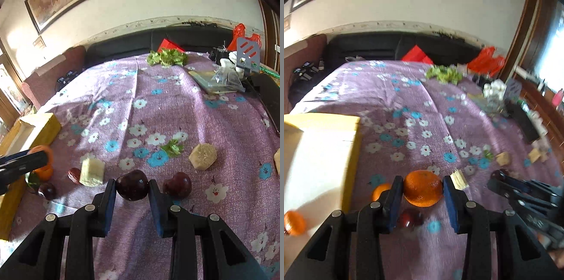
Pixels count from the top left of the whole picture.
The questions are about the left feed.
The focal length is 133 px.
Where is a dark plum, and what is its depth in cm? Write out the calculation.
Position in the image: (132, 188)
Edges: (118, 193), (147, 180)
Size in pixels = sqrt((147 - 118)^2 + (193 - 180)^2) = 32 px
Physical size: about 2.7 cm
Depth = focal length * physical size / size in pixels = 133 * 2.7 / 32 = 11.2 cm
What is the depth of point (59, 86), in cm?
114.3
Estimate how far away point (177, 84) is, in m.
0.249
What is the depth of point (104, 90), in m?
0.320
